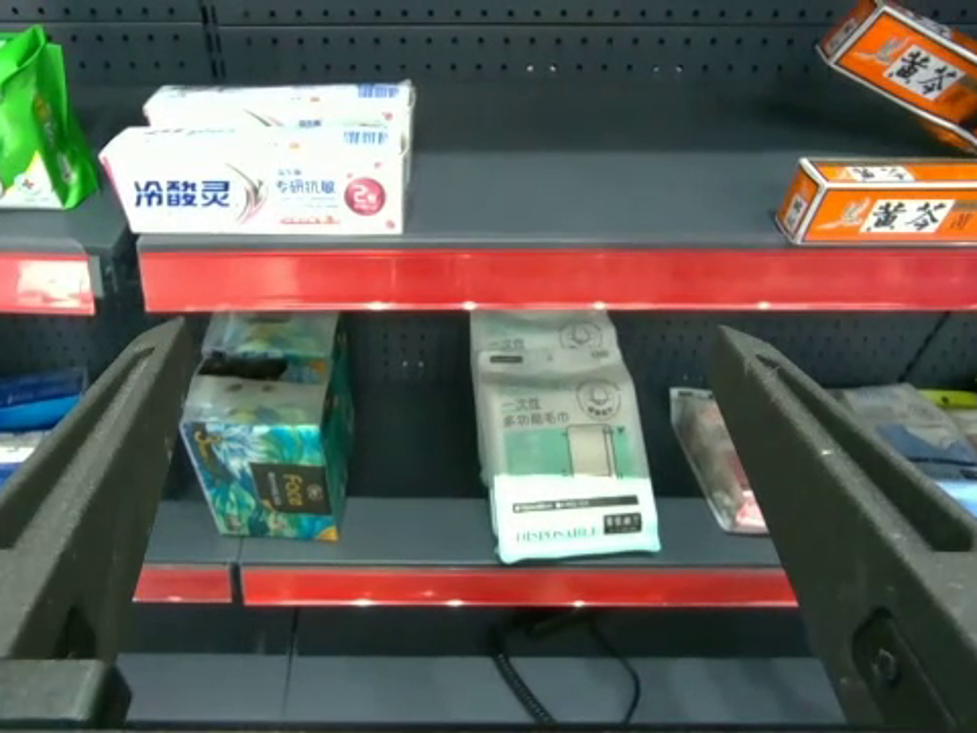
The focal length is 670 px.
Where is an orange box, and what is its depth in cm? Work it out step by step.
Position in the image: (890, 200)
Edges: (915, 159), (915, 243)
Apparent span = 243 - 159 = 84 px
Real span ≈ 5.3 cm
Distance = focal length × real span / apparent span = 670 × 5.3 / 84 = 42.3 cm
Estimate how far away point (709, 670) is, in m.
1.00
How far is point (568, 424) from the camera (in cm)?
72.8
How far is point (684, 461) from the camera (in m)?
0.81
